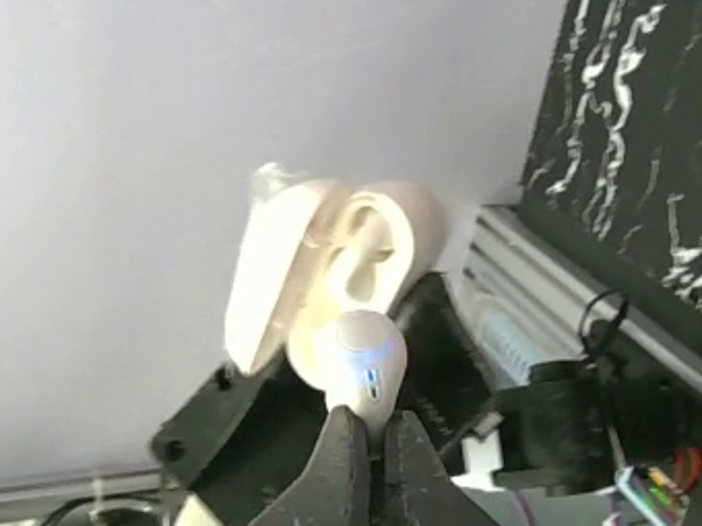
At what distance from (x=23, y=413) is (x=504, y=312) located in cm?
46.8

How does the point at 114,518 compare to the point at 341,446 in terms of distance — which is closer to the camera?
the point at 341,446

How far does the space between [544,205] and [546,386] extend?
26.3cm

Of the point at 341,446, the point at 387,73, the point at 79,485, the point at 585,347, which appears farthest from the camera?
the point at 79,485

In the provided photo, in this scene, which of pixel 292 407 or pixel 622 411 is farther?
pixel 622 411

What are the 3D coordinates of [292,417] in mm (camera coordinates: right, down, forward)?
(-20, 54, 278)

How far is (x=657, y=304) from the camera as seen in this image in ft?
2.00

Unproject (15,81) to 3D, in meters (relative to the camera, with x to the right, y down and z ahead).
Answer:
(-0.253, -0.136, 0.629)

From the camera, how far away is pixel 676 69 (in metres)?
0.59

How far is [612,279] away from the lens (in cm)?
65.7

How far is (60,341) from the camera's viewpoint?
0.74 m

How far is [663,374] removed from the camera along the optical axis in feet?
1.94

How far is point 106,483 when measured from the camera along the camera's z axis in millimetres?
794

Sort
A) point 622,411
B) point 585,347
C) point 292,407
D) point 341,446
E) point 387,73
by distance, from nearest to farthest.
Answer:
1. point 341,446
2. point 292,407
3. point 622,411
4. point 585,347
5. point 387,73

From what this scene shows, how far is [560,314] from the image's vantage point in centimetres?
71.4

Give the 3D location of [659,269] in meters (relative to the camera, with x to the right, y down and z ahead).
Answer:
(0.235, 0.005, 0.604)

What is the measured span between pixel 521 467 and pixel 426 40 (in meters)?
0.39

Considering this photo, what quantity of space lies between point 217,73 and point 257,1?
0.216ft

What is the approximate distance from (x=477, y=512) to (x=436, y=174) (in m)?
0.72

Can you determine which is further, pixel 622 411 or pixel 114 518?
pixel 114 518

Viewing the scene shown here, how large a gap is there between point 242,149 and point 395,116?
0.474ft

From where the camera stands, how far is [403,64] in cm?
73.2

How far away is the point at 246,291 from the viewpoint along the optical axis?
0.20m
